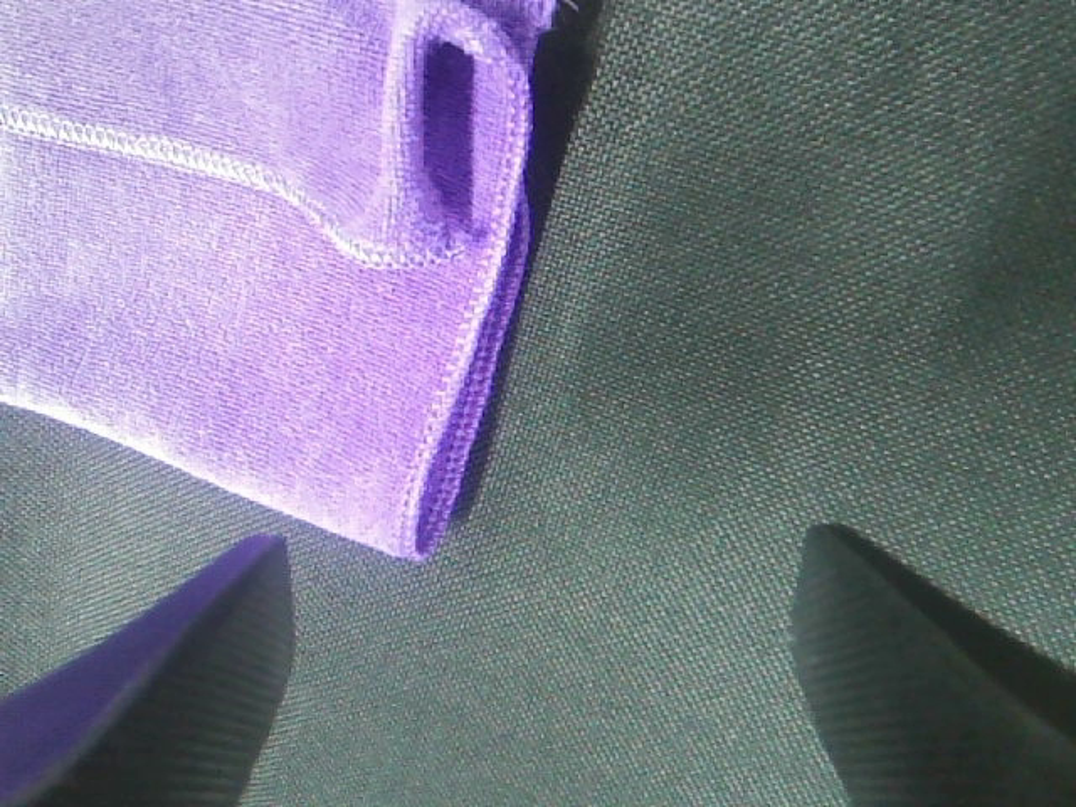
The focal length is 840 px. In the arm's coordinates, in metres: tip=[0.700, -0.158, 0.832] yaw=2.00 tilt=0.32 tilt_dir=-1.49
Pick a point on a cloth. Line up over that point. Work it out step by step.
Cloth: at (797, 311)
Where the gripper would land: (630, 430)
Gap right in the picture: about 0.034 m
Gap up in the picture: about 0.029 m
Picture right, in the arm's axes = (cos(yaw), sin(yaw)) = (cos(2.00), sin(2.00)) = (-0.416, 0.909)
Picture up, in the arm's axes = (-sin(yaw), cos(yaw)) = (-0.909, -0.416)
Move = gap right * picture right + gap up * picture up = 0.034 * (-0.416, 0.909) + 0.029 * (-0.909, -0.416) = (-0.041, 0.019) m
Target = tip + move = (0.700, -0.158) + (-0.041, 0.019) = (0.659, -0.139) m
Distance to move = sqrt((-0.041)^2 + 0.019^2) = 0.045 m
Lined up already (within 0.02 m)? 0.045 >= 0.02, so no
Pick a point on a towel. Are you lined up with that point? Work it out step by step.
Towel: at (263, 205)
Where the gripper would land: (630, 430)
Gap right in the picture: about -0.081 m
Gap up in the picture: about 0.048 m
Picture right, in the arm's axes = (cos(yaw), sin(yaw)) = (cos(2.00), sin(2.00)) = (-0.416, 0.909)
Picture up, in the arm's axes = (-sin(yaw), cos(yaw)) = (-0.909, -0.416)
Move = gap right * picture right + gap up * picture up = -0.081 * (-0.416, 0.909) + 0.048 * (-0.909, -0.416) = (-0.010, -0.094) m
Target = tip + move = (0.700, -0.158) + (-0.010, -0.094) = (0.690, -0.252) m
Distance to move = sqrt((-0.010)^2 + (-0.094)^2) = 0.095 m
Lined up (within 0.02 m)? 0.095 >= 0.02, so no
